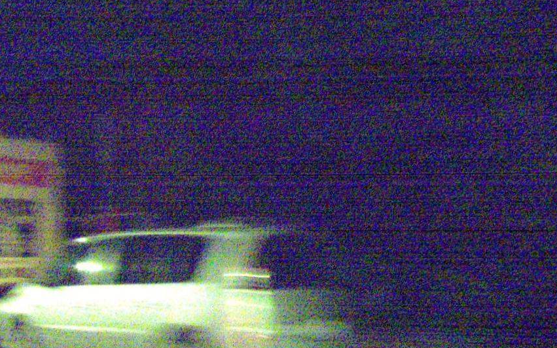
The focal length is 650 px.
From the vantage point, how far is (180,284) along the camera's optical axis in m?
6.28

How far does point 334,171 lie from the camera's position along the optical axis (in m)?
10.8

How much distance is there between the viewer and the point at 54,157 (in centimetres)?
1066

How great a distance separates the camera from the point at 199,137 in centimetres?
1016

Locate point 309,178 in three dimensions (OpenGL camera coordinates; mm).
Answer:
(478, -76, -10939)

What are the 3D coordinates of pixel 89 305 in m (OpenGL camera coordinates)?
(-2.09, -1.42, -6.97)

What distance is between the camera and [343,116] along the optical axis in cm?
985

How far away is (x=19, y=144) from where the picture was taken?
33.1 ft

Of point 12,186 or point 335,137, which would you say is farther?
point 335,137

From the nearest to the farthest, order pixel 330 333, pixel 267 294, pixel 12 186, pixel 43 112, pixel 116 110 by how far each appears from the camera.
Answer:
pixel 267 294, pixel 330 333, pixel 12 186, pixel 116 110, pixel 43 112

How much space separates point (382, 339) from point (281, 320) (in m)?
3.67

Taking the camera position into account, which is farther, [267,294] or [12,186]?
[12,186]

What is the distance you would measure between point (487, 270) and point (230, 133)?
13.8 ft

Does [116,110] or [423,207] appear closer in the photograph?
[423,207]

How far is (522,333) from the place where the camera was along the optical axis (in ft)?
34.5

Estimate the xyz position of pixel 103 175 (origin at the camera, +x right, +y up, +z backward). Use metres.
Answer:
(-6.09, -0.01, -22.18)

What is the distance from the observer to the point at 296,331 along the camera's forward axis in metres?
6.20

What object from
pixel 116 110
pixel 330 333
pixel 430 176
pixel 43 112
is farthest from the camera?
pixel 43 112

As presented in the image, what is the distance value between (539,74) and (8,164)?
24.2ft

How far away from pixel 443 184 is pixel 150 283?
5358 mm

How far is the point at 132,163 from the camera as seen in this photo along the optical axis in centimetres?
2137

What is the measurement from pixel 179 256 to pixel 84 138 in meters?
17.3

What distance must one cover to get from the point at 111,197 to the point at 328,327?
17.2 metres
